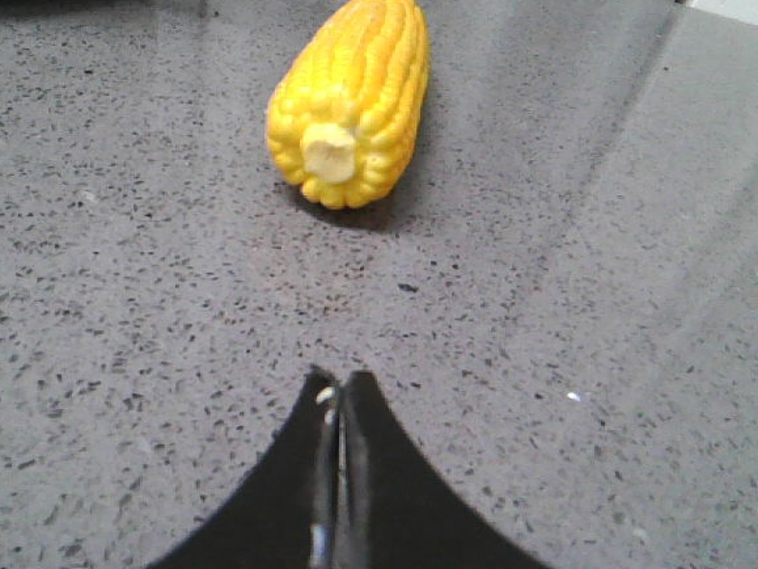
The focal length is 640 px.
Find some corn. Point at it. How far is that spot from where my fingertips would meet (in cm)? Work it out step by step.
Where the fingertips would meet: at (348, 414), depth ≈ 11.7 cm
Corn: at (343, 113), depth ≈ 19.6 cm
Ahead = object depth - fingertip depth = 19.6 - 11.7 = 7.9 cm
Right of the fingertips ≈ -0.1 cm
Down from the fingertips ≈ -7.1 cm
Total distance = sqrt(ahead^2 + right^2 + down^2) = sqrt(7.9^2 + (-0.1)^2 + (-7.1)^2) = 10.6 cm
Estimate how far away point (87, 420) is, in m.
0.144
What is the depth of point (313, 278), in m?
0.196
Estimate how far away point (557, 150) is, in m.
0.299
